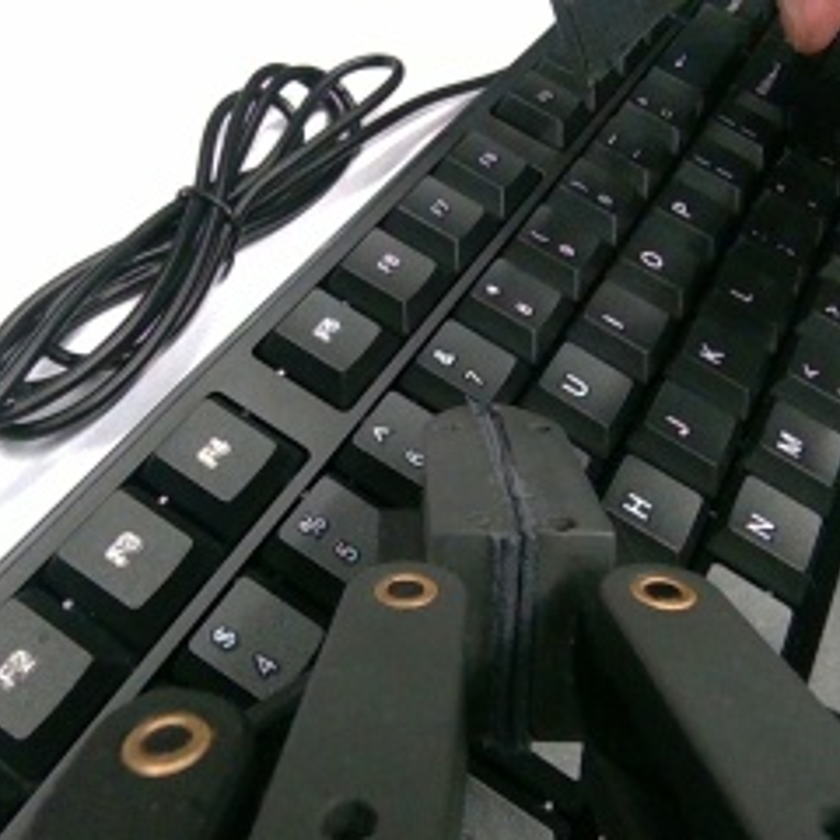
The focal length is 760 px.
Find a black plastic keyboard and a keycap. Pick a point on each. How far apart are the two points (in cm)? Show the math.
Black plastic keyboard: pixel (628, 264), depth: about 15.1 cm
Keycap: pixel (257, 638), depth: about 10.1 cm
Offset across the image: about 8.7 cm
Depth offset = 15.1 - 10.1 = 5.0 cm
Distance = sqrt(offset across the image^2 + depth offset^2) = sqrt(8.7^2 + 5.0^2) = 10.0 cm
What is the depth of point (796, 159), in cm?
18.0
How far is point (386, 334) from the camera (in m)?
0.132
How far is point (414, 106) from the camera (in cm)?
18.8
